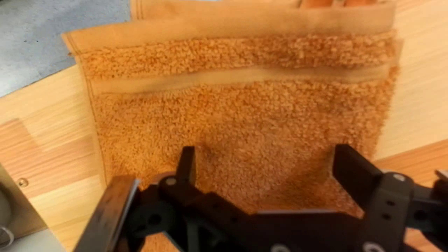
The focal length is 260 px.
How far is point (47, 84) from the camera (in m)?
0.172
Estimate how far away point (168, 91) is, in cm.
15.5
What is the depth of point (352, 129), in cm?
15.2
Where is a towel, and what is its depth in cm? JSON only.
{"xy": [245, 119], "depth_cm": 15.6}
